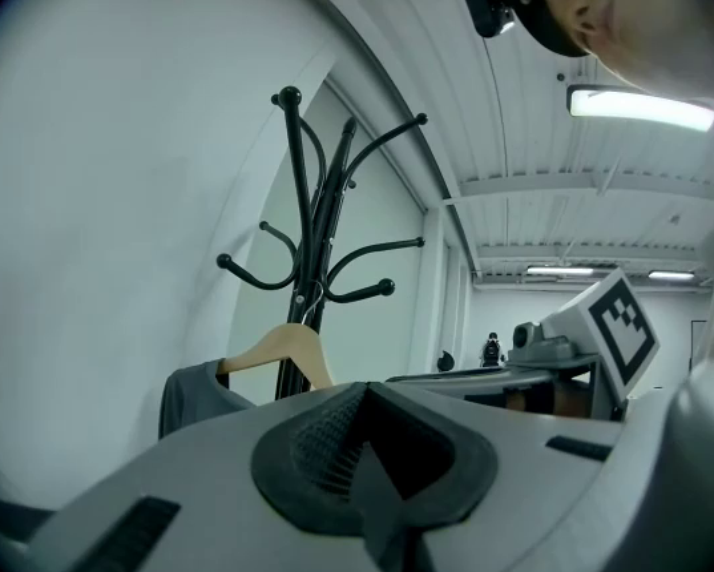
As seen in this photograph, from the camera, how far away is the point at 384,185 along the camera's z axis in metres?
1.334

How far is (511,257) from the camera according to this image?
2787 millimetres

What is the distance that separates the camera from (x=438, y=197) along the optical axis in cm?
176.8

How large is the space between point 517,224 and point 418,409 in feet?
10.389

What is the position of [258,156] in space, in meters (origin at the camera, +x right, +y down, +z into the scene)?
(-0.270, -0.354, 0.466)

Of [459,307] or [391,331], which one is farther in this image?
[459,307]

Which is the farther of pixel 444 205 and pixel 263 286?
pixel 444 205

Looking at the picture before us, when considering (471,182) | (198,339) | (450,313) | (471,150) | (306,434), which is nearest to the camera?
(306,434)

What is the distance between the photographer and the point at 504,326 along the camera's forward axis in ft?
12.057

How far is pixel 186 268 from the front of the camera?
0.359 meters

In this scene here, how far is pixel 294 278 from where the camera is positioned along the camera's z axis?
0.993 ft

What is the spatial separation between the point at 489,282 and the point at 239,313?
477.5 cm

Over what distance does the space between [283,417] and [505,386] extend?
0.106 meters

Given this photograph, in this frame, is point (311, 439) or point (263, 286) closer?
point (311, 439)

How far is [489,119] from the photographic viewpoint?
3.535 ft

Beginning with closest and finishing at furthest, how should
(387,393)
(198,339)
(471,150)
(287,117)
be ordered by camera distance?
(387,393) < (287,117) < (198,339) < (471,150)

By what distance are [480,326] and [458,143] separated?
384.4cm

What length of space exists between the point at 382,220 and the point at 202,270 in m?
1.132

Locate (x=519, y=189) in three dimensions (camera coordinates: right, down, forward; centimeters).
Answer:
(154.0, -93.8, 149.1)

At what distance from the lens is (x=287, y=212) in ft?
2.481

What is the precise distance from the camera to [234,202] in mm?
433

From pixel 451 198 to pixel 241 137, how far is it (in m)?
1.991

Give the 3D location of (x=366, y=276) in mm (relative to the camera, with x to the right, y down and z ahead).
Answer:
(54, -59, 1175)
